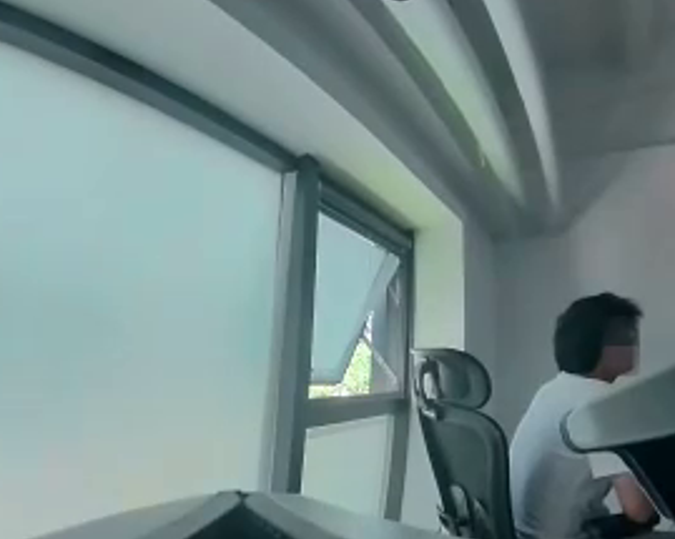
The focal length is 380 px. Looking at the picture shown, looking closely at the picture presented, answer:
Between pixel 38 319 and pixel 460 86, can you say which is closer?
pixel 38 319

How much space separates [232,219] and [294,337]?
423 mm

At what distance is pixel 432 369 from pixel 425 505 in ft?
3.659

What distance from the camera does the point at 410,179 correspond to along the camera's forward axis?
1502 mm

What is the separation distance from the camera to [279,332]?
3.998ft

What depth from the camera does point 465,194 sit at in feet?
7.037

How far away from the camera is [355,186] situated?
5.158ft

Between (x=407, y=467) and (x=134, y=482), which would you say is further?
(x=407, y=467)

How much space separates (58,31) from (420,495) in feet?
7.315

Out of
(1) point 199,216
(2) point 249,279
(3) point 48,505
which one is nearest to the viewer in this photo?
(3) point 48,505

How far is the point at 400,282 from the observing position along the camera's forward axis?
2.022 meters

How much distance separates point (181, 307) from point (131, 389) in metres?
0.260

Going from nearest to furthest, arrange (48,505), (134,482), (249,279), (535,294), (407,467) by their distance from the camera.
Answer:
1. (48,505)
2. (134,482)
3. (249,279)
4. (407,467)
5. (535,294)

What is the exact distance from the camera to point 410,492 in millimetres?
1735

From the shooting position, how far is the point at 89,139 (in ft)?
2.522

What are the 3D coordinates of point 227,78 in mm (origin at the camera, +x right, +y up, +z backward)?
(-267, 506, -920)

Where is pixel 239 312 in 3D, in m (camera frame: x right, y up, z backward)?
(-0.297, -0.129, -1.126)

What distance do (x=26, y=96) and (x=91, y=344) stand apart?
1.971 ft

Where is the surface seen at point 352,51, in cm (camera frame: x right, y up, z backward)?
(7.0, 69.1, -115.6)

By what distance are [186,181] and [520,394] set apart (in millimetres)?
2508

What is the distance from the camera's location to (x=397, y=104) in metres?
1.415

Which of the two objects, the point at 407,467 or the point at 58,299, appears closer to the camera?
the point at 58,299

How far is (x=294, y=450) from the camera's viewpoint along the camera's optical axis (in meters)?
1.112
